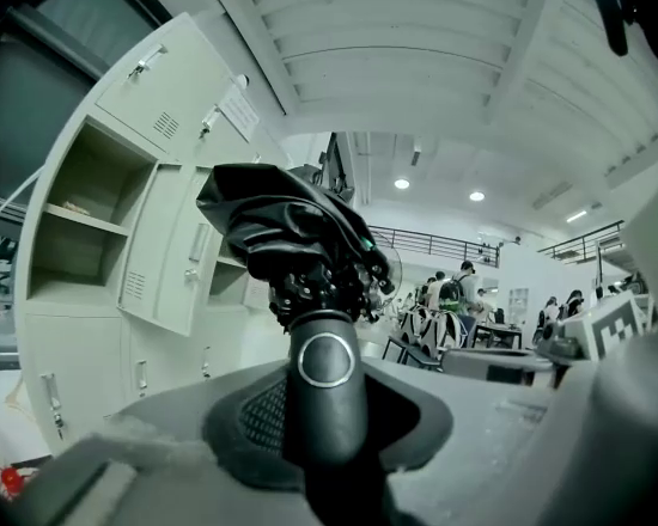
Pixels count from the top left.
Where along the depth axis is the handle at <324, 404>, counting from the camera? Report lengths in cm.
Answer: 6.8 cm
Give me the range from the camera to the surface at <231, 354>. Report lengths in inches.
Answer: 30.1 in
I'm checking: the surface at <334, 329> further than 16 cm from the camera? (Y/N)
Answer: N
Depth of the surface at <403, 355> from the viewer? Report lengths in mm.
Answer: 1700 mm
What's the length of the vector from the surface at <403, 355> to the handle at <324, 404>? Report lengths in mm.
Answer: 2022 mm
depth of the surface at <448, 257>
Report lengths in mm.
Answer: 5705 mm
